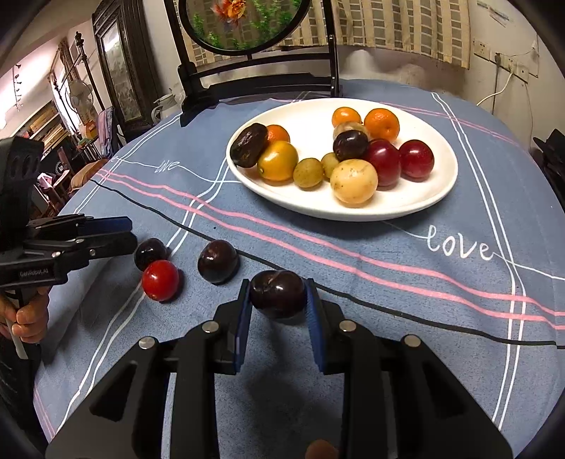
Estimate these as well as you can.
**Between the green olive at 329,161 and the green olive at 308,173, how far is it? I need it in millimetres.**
23 millimeters

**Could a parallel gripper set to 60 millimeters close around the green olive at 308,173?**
yes

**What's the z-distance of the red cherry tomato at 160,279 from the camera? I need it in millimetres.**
141 millimeters

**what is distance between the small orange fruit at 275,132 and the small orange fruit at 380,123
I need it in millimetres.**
121 millimeters

